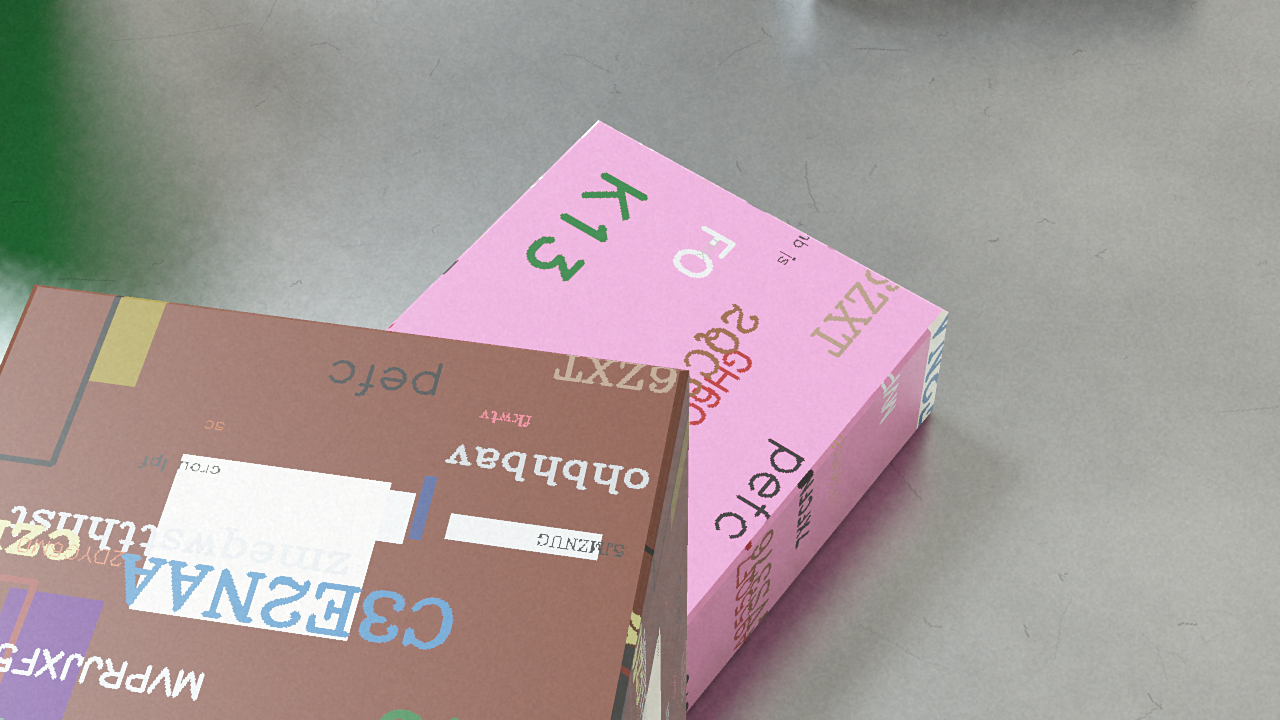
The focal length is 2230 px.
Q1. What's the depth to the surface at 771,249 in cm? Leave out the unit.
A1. 38.7

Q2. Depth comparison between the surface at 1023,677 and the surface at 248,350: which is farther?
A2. surface at 1023,677

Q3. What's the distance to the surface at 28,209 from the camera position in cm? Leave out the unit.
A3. 43.4

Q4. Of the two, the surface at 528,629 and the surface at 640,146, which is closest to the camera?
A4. surface at 528,629

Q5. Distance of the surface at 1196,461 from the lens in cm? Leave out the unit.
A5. 39.6

